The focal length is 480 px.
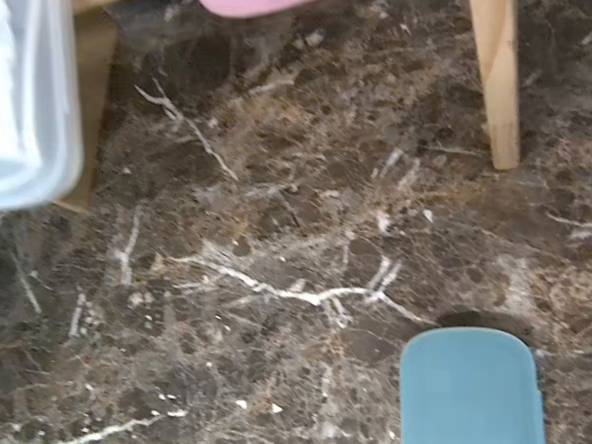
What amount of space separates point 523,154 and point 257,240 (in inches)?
7.66

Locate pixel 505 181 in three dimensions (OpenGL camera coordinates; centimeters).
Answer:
(13.4, 2.3, -31.3)

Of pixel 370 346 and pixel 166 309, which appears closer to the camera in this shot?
pixel 370 346

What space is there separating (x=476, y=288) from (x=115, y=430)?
0.301 meters

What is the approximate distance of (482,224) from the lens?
0.310 m

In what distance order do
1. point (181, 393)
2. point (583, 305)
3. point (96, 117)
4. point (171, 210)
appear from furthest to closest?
1. point (96, 117)
2. point (171, 210)
3. point (181, 393)
4. point (583, 305)

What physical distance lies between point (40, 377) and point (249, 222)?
250 mm

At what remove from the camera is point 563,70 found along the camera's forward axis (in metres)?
0.318

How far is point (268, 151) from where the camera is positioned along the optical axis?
0.398 m

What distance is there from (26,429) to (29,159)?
35.4 centimetres

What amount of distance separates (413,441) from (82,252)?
345 mm

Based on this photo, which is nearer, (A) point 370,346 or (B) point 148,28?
(A) point 370,346

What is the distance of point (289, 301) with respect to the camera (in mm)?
350

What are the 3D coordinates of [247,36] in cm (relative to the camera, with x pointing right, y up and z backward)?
(-4.4, 15.4, -44.4)

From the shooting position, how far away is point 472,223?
1.028 feet

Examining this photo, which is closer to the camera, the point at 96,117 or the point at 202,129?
the point at 202,129

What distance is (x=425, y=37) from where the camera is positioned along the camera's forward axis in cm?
36.8

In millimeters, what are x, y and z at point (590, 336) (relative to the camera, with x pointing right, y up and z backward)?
(165, -61, -268)

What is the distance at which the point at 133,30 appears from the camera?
0.519 m

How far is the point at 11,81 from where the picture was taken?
17.6cm

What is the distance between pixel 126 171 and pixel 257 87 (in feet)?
0.494

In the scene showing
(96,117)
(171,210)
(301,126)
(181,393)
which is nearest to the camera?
(181,393)

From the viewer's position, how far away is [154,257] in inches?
16.44
